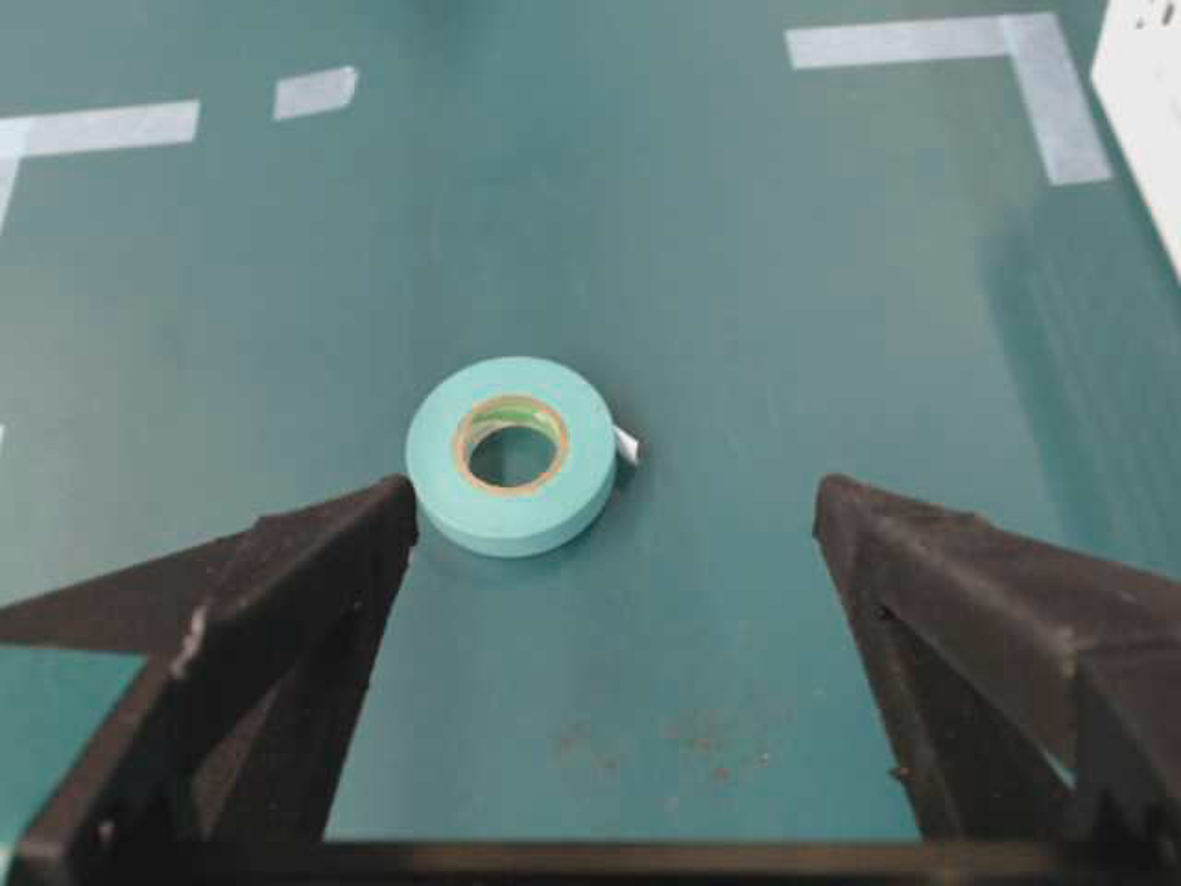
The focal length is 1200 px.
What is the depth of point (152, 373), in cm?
33.5
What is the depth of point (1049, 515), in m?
0.296
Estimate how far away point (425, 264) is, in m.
0.349
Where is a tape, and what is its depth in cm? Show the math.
Pixel: (510, 392)
Edge pixels: (406, 457), (613, 457)
Apparent size = 613 - 406 = 207 px
True size ≈ 5.2 cm
Depth = focal length · true size / apparent size = 1200 · 5.2 / 207 = 30.1 cm
